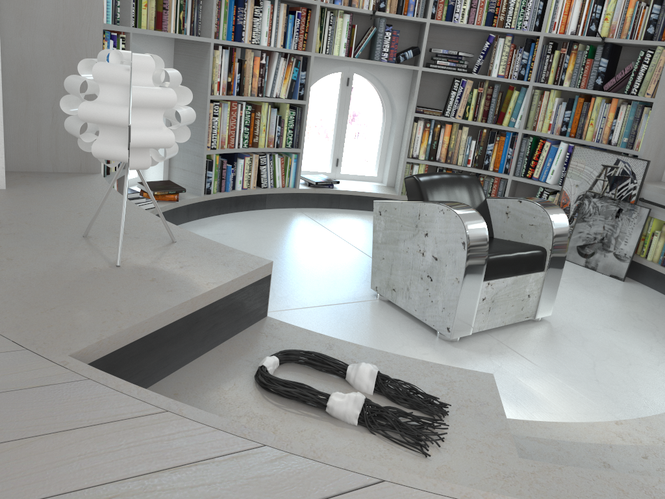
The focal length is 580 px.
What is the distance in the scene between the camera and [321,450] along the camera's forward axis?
886 millimetres

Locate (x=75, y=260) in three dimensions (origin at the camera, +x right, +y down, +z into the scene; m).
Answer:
(-0.65, 0.07, 1.47)

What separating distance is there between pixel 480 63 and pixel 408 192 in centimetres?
207

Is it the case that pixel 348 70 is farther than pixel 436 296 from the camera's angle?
Yes

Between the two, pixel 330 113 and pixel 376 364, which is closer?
pixel 376 364

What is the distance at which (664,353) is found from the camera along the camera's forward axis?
3057 millimetres

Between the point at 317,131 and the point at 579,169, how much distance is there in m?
27.8

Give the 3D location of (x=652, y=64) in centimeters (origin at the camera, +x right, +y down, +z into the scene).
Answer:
(225, -118, 405)

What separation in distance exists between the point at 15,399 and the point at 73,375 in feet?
0.33

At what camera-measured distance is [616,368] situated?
2818mm

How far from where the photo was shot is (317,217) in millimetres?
4739

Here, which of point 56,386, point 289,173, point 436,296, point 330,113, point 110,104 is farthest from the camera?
point 330,113

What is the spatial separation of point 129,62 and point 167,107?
0.51ft

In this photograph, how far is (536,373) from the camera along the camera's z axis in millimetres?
2669

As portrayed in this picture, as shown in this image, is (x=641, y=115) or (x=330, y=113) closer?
(x=641, y=115)

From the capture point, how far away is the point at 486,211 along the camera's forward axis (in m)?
3.39

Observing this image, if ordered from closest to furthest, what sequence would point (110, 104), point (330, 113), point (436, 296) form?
point (110, 104), point (436, 296), point (330, 113)

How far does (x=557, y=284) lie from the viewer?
3.20m

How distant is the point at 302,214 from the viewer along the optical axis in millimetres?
4772

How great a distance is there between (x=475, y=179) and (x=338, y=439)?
8.24 ft

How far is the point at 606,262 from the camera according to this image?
4241 millimetres

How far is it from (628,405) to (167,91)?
2.29m

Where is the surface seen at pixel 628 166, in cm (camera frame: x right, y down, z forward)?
(215, -48, 418)
